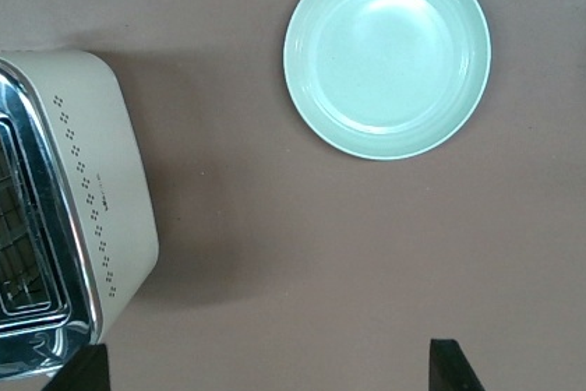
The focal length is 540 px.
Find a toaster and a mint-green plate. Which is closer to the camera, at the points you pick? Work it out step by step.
Toaster: at (28, 136), depth ≈ 37.7 cm
Mint-green plate: at (388, 50), depth ≈ 53.5 cm
Compare the depths: 37.7 < 53.5
Closer: toaster
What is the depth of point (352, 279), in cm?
58.8
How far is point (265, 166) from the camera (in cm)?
56.5
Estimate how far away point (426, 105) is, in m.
0.543
